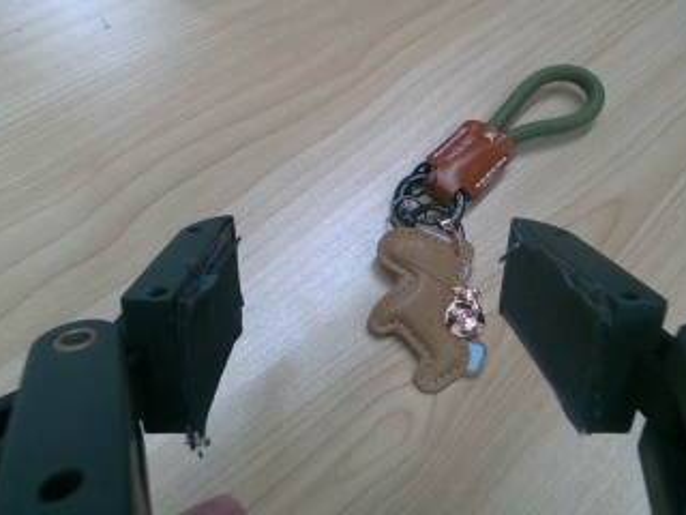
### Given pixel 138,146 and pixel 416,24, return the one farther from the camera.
Pixel 416,24

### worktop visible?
Yes

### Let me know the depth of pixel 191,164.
18.6 cm

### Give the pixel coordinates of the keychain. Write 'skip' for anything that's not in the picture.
431,307

